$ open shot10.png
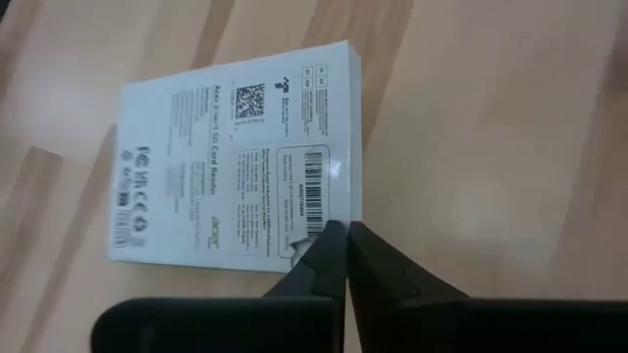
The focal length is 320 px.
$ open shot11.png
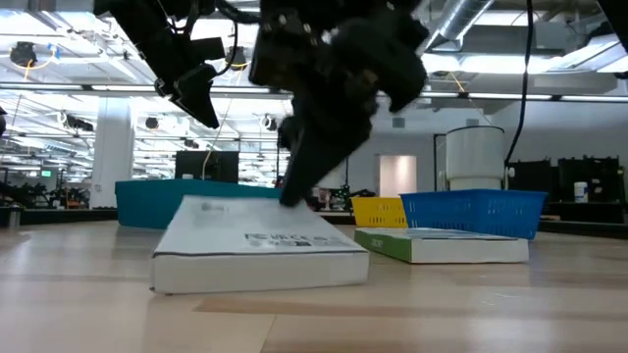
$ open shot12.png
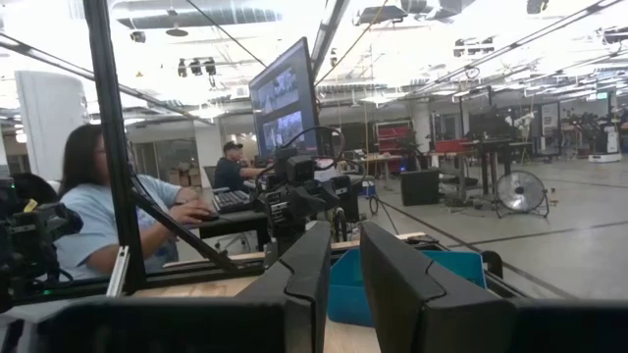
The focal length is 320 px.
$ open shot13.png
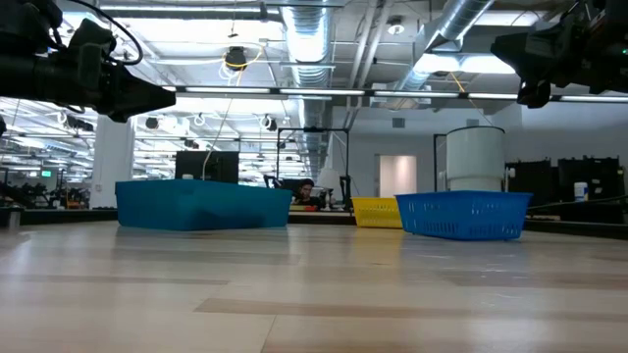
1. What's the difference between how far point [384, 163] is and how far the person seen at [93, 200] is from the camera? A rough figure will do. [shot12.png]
approx. 3541 millimetres
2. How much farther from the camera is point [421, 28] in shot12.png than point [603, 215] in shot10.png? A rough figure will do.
4066 millimetres
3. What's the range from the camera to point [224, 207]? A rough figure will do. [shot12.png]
approx. 1231 millimetres
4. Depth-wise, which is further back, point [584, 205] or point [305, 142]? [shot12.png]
point [584, 205]
